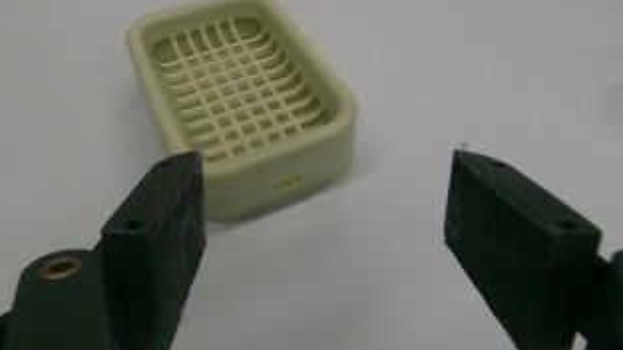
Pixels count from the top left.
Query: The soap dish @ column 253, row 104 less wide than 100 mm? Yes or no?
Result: yes
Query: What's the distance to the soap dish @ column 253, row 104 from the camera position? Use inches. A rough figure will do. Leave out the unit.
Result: 8
